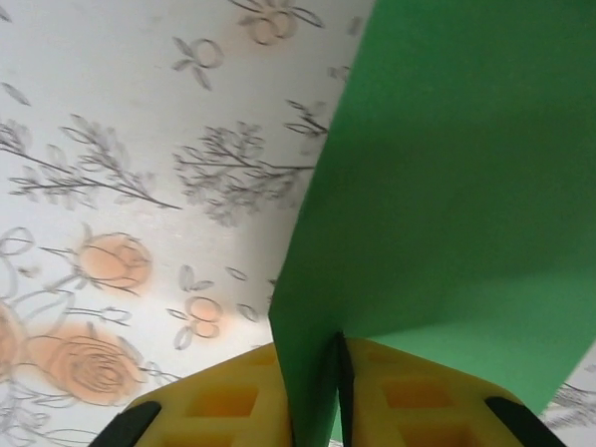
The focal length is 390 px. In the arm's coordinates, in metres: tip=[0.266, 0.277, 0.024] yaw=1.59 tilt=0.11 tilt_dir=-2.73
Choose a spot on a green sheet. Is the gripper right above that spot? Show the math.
Green sheet: at (462, 237)
Going straight down, the gripper lands at: (320, 355)
Offset right in the image ~ 0.035 m
Offset up in the image ~ 0.026 m
Image right, in the arm's axes = (cos(yaw), sin(yaw)) = (cos(1.59), sin(1.59)) = (-0.019, 1.000)
Image up, in the arm's axes = (-sin(yaw), cos(yaw)) = (-1.000, -0.019)
Move = offset right * image right + offset up * image up = 0.035 * (-0.019, 1.000) + 0.026 * (-1.000, -0.019) = (-0.027, 0.035) m
Target = tip + move = (0.266, 0.277) + (-0.027, 0.035) = (0.239, 0.312) m
Length of the move = sqrt((-0.027)**2 + 0.035**2) = 0.044 m
Lined up (within 0.02 m)? 0.044 >= 0.02, so no
